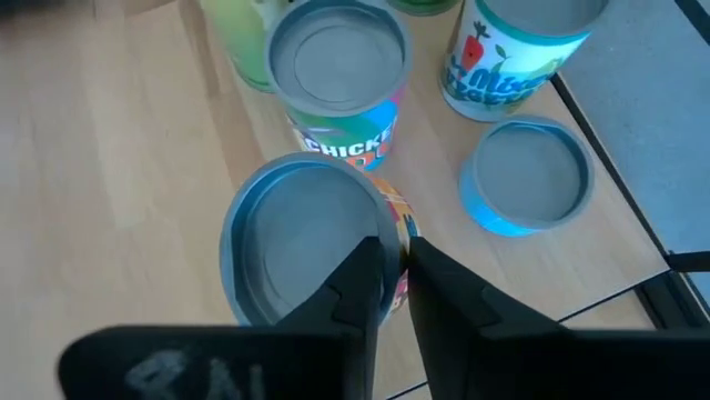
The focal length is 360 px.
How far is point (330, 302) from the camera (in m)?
0.07
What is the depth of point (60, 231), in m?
0.27
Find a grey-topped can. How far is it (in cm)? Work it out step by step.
Position in the image: (526, 181)
Edge pixels: (526, 116), (526, 235)
Span in pixels = 235 - 116 = 119 px
Actual span ≈ 6.4 cm
Distance from the camera = focal length * actual span / span in pixels = 360 * 6.4 / 119 = 19.4 cm
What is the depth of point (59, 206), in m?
0.28
